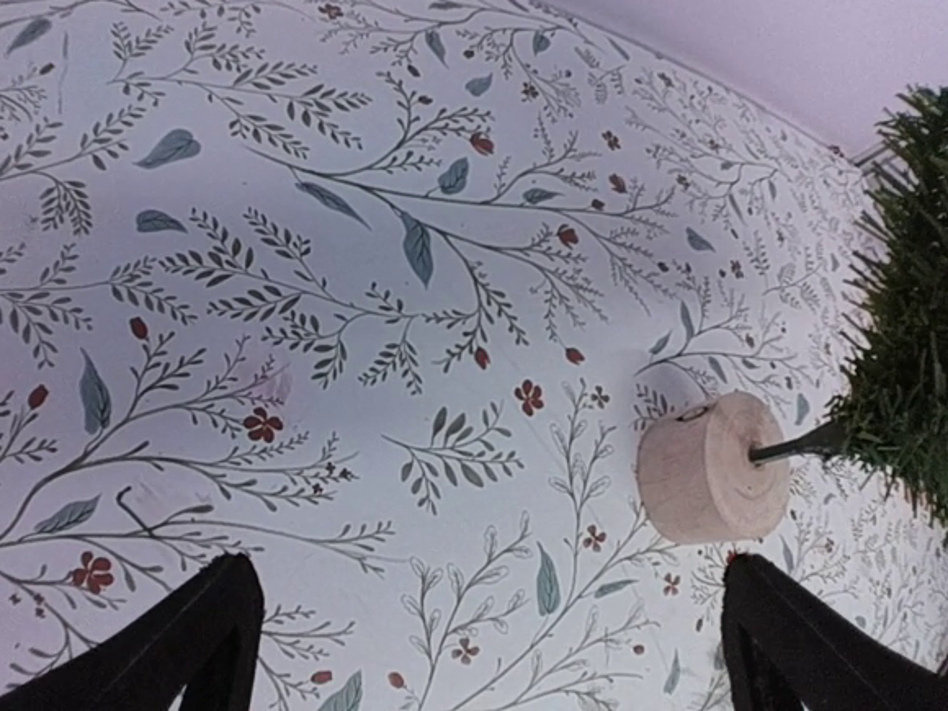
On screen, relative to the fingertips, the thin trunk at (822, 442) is higher.
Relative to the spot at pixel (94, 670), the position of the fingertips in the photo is higher.
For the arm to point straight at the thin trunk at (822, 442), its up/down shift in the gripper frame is 7 centimetres down.
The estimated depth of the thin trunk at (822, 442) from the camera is 23 centimetres.
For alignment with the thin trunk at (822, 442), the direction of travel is right.
